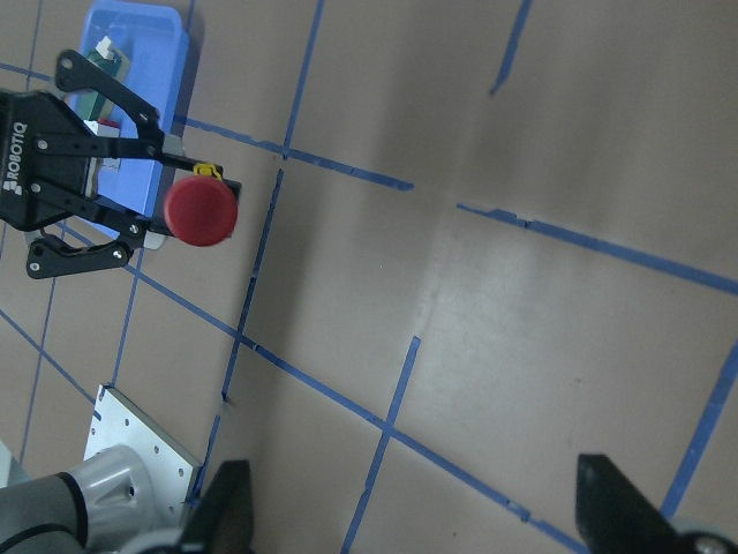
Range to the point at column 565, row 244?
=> Somewhere near 45.1cm.
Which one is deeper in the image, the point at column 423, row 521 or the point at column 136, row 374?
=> The point at column 136, row 374.
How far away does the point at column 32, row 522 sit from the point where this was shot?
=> I'd say 59.0cm.
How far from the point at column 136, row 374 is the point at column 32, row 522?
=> Around 24.5cm.
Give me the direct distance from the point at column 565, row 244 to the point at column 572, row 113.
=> I get 10.9cm.
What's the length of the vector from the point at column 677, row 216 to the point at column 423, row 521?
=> ~35.5cm
